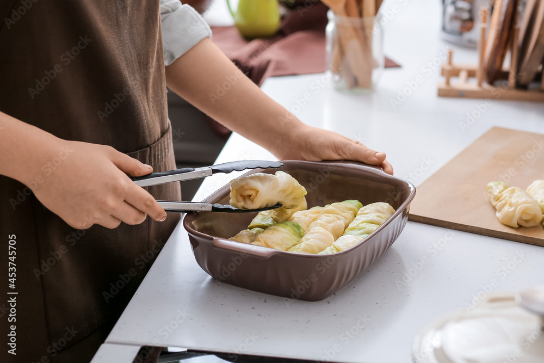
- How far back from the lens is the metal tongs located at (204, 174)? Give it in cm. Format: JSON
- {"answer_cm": 100.4}
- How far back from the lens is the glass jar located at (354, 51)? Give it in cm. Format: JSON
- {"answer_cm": 172.6}
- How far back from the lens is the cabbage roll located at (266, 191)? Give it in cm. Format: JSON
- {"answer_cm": 102.5}
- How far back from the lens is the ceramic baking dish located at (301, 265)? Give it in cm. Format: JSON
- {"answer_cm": 93.1}
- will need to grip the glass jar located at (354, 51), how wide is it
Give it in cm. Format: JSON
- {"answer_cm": 12.5}
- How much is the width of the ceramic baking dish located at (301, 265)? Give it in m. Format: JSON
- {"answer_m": 0.176}
